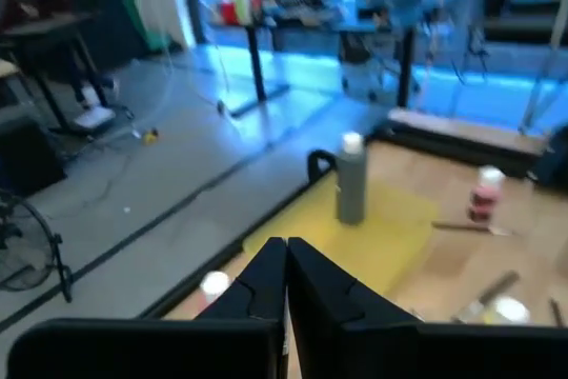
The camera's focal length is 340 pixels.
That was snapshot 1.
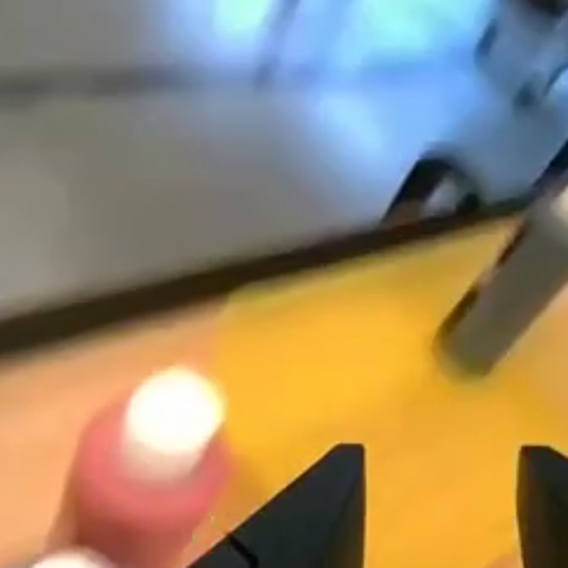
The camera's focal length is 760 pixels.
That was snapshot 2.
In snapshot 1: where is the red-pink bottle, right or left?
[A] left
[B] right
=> [B]
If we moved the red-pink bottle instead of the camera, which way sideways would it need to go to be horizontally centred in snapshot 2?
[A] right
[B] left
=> [A]
